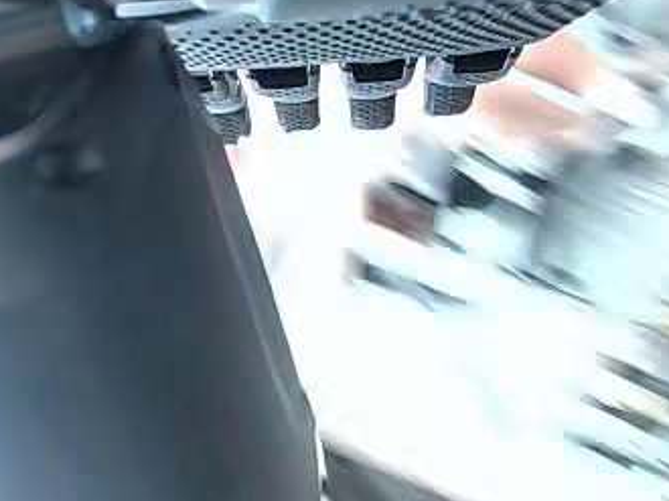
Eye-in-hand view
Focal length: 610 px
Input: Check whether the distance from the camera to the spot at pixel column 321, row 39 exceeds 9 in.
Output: No.
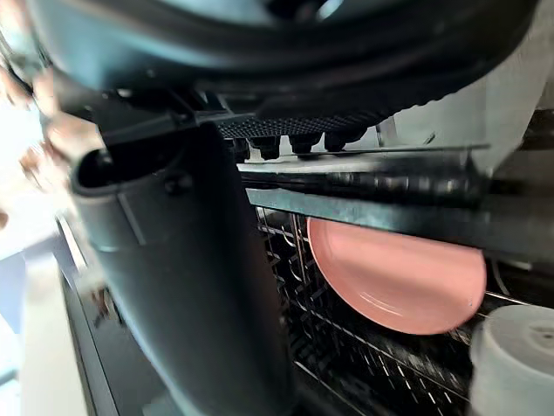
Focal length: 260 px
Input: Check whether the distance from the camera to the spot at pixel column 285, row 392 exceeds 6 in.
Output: No.
